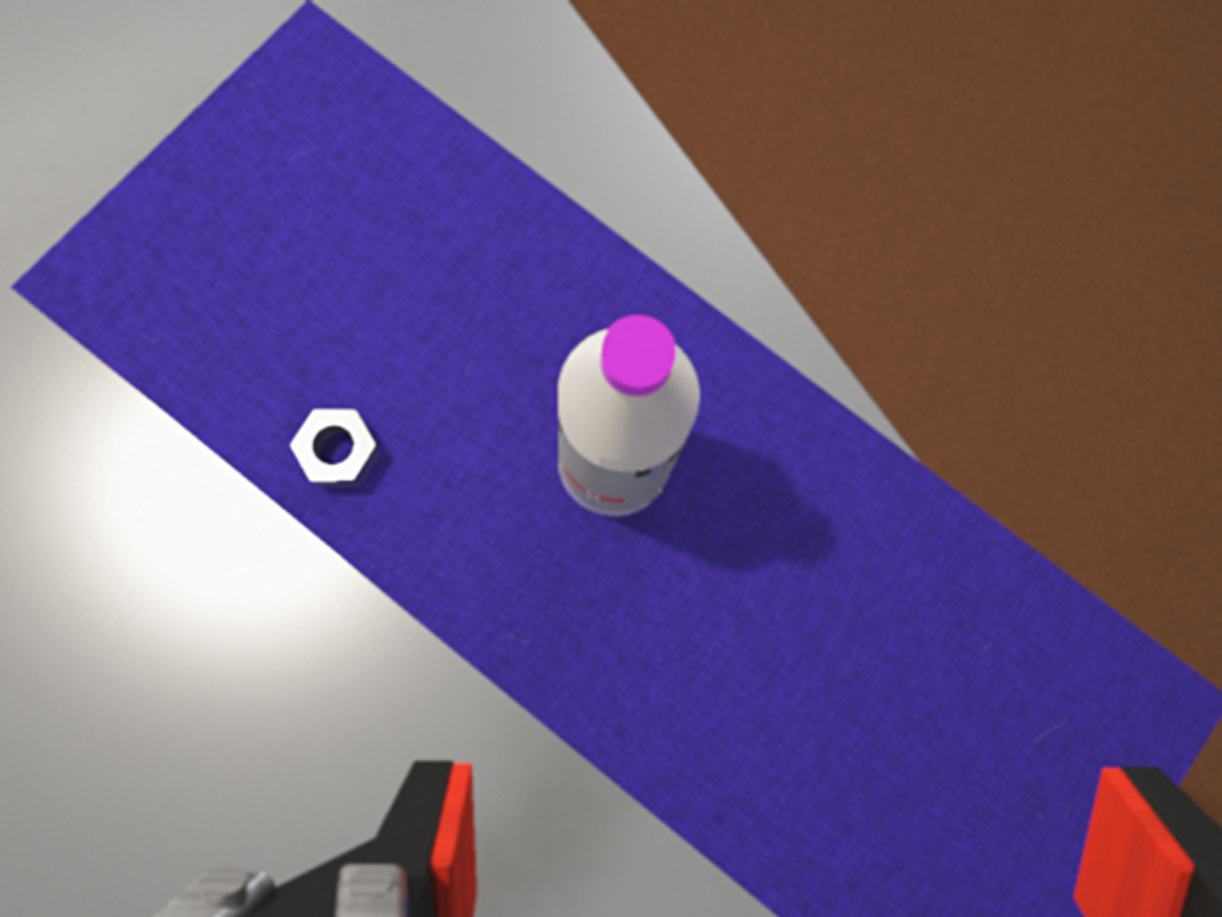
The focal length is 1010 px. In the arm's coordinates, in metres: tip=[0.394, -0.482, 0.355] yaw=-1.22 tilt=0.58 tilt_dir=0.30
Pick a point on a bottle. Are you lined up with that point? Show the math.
Bottle: at (624, 415)
Spot straight below the gripper: (613, 738)
Error right in the picture: about -0.006 m
Error up in the picture: about 0.136 m
Picture right, in the arm's axes = (cos(yaw), sin(yaw)) = (cos(-1.22), sin(-1.22)) = (0.344, -0.939)
Picture up, in the arm's axes = (-sin(yaw), cos(yaw)) = (0.939, 0.344)
Move = error right * picture right + error up * picture up = -0.006 * (0.344, -0.939) + 0.136 * (0.939, 0.344) = (0.126, 0.052) m
Target = tip + move = (0.394, -0.482) + (0.126, 0.052) = (0.520, -0.430) m
Length of the move = sqrt(0.126^2 + 0.052^2) = 0.136 m
Lined up (within 0.02 m)? 0.136 >= 0.02, so no
